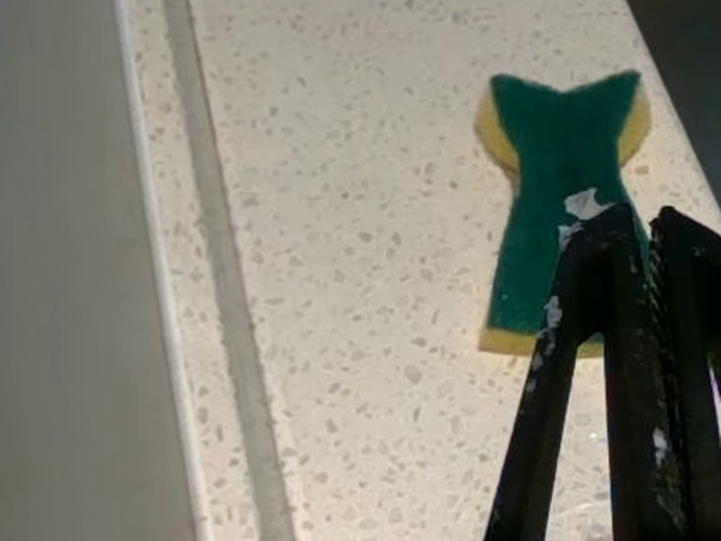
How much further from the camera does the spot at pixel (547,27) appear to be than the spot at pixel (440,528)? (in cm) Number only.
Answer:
7.4
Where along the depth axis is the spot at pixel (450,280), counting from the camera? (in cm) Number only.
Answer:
32.9
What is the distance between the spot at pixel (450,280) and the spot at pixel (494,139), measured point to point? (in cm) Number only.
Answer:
5.2
